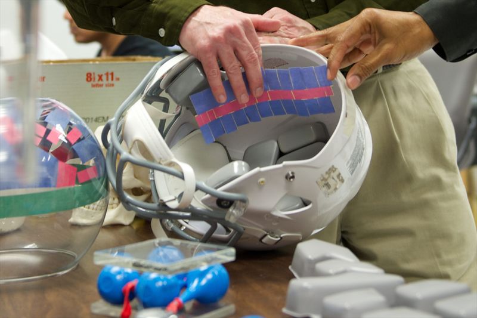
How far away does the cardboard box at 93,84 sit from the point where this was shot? 151.3 cm
